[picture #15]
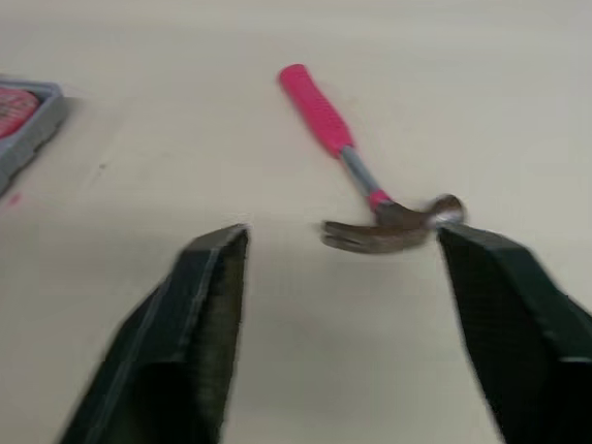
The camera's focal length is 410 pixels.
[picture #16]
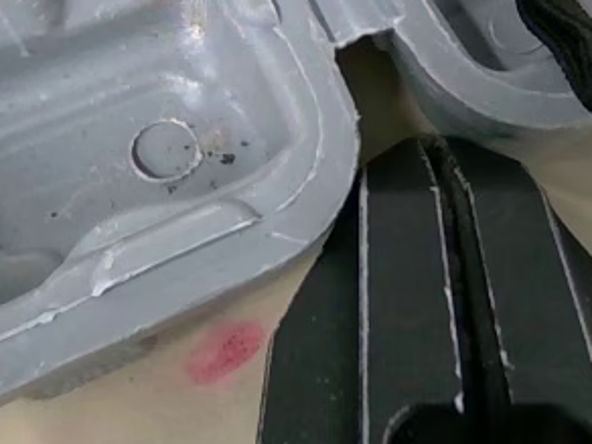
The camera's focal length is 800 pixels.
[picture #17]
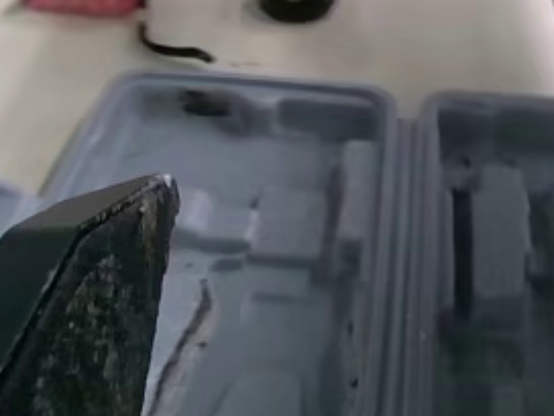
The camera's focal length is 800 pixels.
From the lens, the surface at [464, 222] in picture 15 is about 0.224 meters away.
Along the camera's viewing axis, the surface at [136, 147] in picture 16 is 0.092 meters out.
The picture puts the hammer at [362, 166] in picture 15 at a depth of 0.251 meters.
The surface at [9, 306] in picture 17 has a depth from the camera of 0.069 meters.
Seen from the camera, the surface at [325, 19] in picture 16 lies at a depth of 0.084 meters.
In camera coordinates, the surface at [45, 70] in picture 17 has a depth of 0.362 meters.
